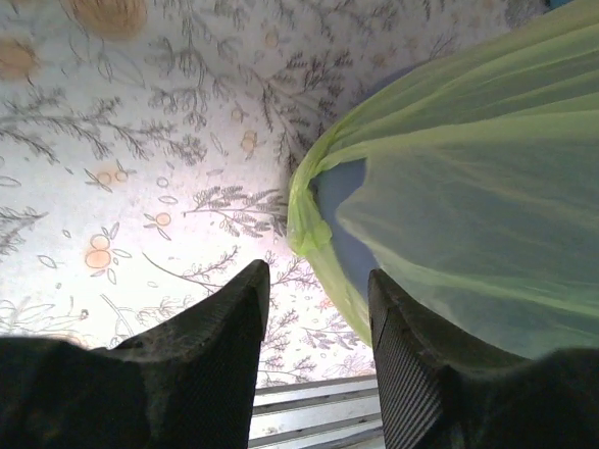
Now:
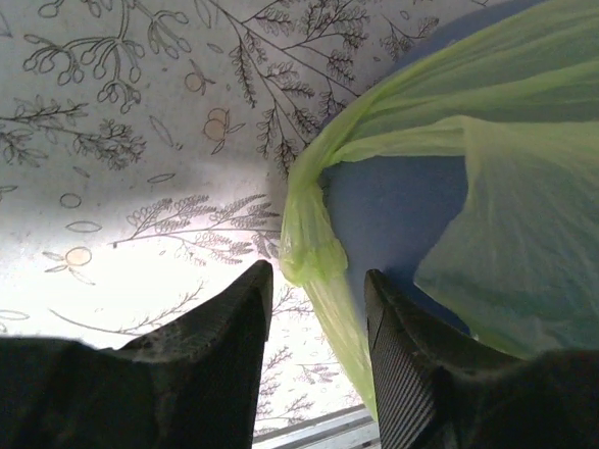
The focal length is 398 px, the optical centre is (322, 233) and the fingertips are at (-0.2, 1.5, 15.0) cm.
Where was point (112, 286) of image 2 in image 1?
[180, 243]
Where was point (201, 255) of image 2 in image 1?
[236, 228]
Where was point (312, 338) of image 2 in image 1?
[313, 306]
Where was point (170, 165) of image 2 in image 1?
[220, 165]
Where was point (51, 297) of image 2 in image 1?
[145, 245]
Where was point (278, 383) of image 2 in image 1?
[287, 340]
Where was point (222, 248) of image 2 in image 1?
[250, 224]
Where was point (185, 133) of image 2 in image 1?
[230, 145]
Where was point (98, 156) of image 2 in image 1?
[180, 156]
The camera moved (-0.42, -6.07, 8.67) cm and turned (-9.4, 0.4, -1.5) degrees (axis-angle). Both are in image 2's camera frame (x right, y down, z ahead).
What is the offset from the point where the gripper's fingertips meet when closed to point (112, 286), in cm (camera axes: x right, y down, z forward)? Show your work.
Match in image 1: (180, 243)
Lens distortion: small
Without the rotation = (180, 243) rotated by (9.4, -0.4, 1.5) degrees = (176, 173)
Shift in y = 173 - 286 = -113 px
Pixels from centre = 173 - 233 = -60 px
Depth = (focal length * move down - pixels from centre * move ahead) / shift = (398 * (-6.07) - (-60) * 8.67) / (-113) = (-2415.86 - (-520.2)) / (-113) = -1895.66 / (-113) = 16.8 cm
Right of the camera = (x - centre x) * depth / focal length = (112 - 322) * 16.8 / 398 = -8.9 cm
Down from the camera = (y - centre y) * depth / focal length = (286 - 233) * 16.8 / 398 = 2.2 cm
From the fingertips = (right, down, depth) - fingertips = (-8.9, 2.2, 16.8) - (-0.2, 1.5, 15.0) = (-8.7, 0.7, 1.8) cm
Between the fingers? no
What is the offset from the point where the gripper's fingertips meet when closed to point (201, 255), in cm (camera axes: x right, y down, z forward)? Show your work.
Match in image 1: (236, 228)
Lens distortion: small
Without the rotation = (236, 228) rotated by (9.4, -0.4, 1.5) degrees = (233, 160)
Shift in y = 160 - 255 = -95 px
Pixels from centre = 160 - 233 = -73 px
Depth = (focal length * move down - pixels from centre * move ahead) / shift = (398 * (-6.07) - (-73) * 8.67) / (-95) = (-2415.86 - (-632.91)) / (-95) = -1782.95 / (-95) = 18.8 cm
Right of the camera = (x - centre x) * depth / focal length = (201 - 322) * 18.8 / 398 = -5.7 cm
Down from the camera = (y - centre y) * depth / focal length = (255 - 233) * 18.8 / 398 = 1.0 cm
From the fingertips = (right, down, depth) - fingertips = (-5.7, 1.0, 18.8) - (-0.2, 1.5, 15.0) = (-5.5, -0.5, 3.8) cm
Between the fingers? no
